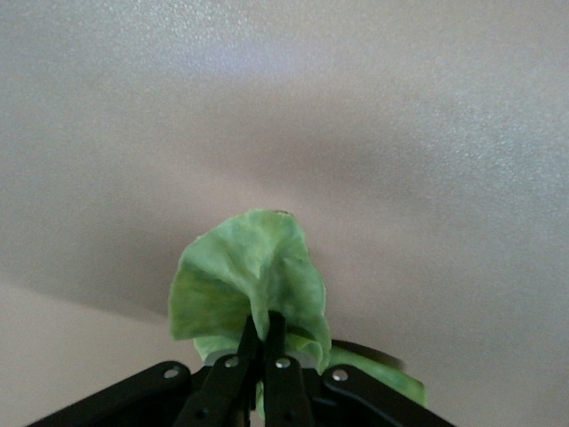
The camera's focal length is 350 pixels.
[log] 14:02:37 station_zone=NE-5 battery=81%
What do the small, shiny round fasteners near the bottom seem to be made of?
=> Metal
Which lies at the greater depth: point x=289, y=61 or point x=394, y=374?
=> Point x=394, y=374 is the farther one.
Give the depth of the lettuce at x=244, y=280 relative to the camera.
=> Somewhere near 14.4 cm.
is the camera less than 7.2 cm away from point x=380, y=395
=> No.
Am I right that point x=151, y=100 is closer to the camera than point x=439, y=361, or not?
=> Yes.
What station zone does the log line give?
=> NE-5
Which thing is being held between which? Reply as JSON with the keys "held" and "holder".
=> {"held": "green lettuce", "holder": "black gripper jaws"}
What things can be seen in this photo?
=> Green lettuce, a black gripper, a pale surface
